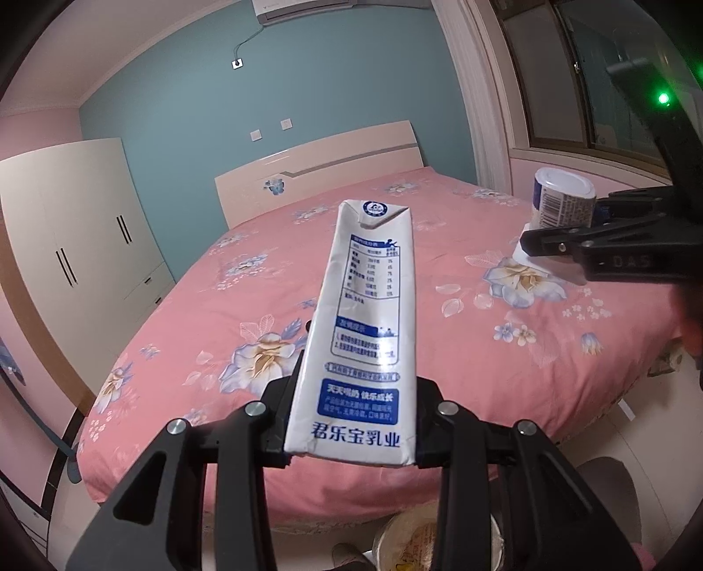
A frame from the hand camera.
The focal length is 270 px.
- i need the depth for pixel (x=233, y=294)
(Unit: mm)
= 878
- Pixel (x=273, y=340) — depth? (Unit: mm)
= 588
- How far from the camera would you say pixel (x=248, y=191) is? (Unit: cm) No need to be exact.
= 206
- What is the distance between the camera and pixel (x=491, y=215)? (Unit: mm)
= 897
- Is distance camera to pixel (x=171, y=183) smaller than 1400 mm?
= No
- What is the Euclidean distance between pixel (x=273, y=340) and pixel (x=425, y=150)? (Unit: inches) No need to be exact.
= 87
